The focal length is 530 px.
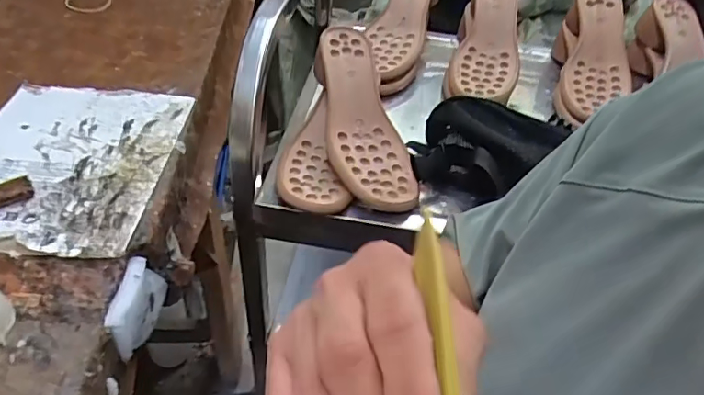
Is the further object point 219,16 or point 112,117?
point 219,16

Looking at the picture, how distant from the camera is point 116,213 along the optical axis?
1.865 ft

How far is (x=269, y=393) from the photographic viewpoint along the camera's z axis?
0.659 ft

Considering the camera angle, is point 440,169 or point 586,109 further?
point 586,109

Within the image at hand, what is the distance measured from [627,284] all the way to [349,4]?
1.35 metres

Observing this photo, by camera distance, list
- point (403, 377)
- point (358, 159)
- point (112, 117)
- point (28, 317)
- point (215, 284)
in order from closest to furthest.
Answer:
point (403, 377) < point (28, 317) < point (358, 159) < point (112, 117) < point (215, 284)

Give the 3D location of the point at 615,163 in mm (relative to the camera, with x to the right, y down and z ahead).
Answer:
(144, -19, 291)

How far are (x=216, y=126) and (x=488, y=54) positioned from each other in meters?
0.43

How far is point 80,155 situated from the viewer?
644 millimetres

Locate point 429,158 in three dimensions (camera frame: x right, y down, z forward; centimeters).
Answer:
(8.5, -4.3, 58.4)

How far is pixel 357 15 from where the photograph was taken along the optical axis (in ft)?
4.73

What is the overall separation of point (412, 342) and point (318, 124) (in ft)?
1.59

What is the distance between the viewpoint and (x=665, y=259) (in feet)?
0.82

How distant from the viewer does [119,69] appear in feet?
2.62

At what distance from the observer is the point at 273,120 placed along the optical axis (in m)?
1.48

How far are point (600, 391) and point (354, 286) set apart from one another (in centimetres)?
14.5

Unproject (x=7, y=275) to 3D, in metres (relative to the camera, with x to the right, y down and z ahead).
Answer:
(-0.334, 0.075, 0.516)

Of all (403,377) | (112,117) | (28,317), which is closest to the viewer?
(403,377)

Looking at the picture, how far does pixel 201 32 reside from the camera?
897mm

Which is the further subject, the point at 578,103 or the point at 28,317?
the point at 578,103

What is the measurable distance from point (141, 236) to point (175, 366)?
28.36 inches

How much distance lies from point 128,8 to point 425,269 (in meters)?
0.92

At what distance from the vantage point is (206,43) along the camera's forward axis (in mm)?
872
